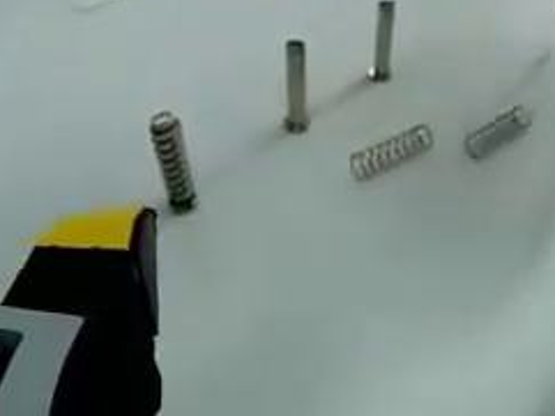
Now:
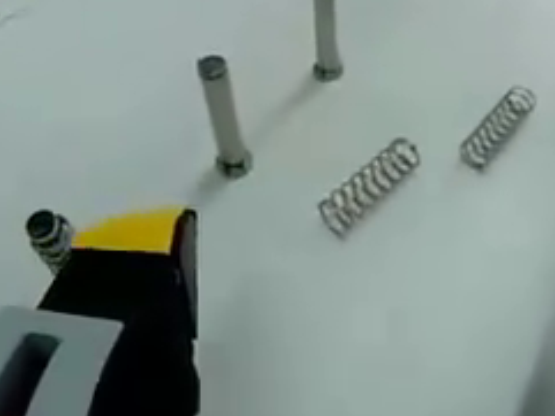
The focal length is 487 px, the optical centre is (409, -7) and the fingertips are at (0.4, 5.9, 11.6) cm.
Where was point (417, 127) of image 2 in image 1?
[436, 120]
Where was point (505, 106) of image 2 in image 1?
[508, 118]
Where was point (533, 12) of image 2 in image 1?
out of view
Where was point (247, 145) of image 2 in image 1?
[308, 113]
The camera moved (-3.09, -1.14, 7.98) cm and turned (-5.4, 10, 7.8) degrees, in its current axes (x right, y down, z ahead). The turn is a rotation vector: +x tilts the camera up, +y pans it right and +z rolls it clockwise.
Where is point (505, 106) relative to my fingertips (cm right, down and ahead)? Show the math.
In image 1: (508, 118)
Lens distortion: small
Corrected for the turn = (508, 118) rotated by (5.4, -10, -7.8) degrees = (433, 60)
Parallax in x = 433 - 505 = -72 px
Pixels from centre = 433 - 409 = 24 px
Depth = (focal length · move right - pixels from centre · move ahead) / parallax = (487 · (-3.09) - 24 · 7.98) / (-72) = (-1504.83 - 191.52) / (-72) = -1696.35 / (-72) = 23.6 cm
Right of the camera ≈ 4.8 cm
Down from the camera ≈ 5.6 cm
Offset = (right, down, depth) - fingertips = (4.8, 5.6, 23.6) - (0.4, 5.9, 11.6) = (4.4, -0.3, 12.0) cm
Between the fingers? no
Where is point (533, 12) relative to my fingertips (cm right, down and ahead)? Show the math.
In image 1: out of view, so can't triangulate
Depth by eye ≈ 33.6 cm
Right of the camera = (x - centre x) · depth / focal length = (533 - 409) · 33.6 / 487 = 8.6 cm
Down from the camera = (y - centre y) · depth / focal length = (12 - (-7)) · 33.6 / 487 = 1.3 cm
Offset = (right, down, depth) - fingertips = (8.6, 1.3, 33.6) - (0.4, 5.9, 11.6) = (8.2, -4.6, 22.0) cm
Between the fingers? no
